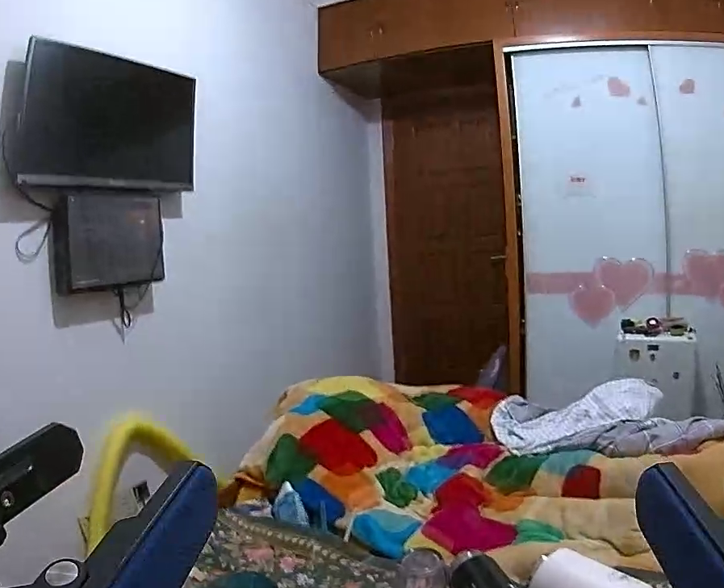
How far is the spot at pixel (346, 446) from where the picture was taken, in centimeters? 107.3
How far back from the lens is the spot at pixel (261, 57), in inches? 88.1
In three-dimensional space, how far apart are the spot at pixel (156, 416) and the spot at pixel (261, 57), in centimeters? 170.9
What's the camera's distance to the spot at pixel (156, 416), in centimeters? 164.3
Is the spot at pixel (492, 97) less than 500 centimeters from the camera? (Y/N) Y
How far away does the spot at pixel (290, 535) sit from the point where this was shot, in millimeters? 851
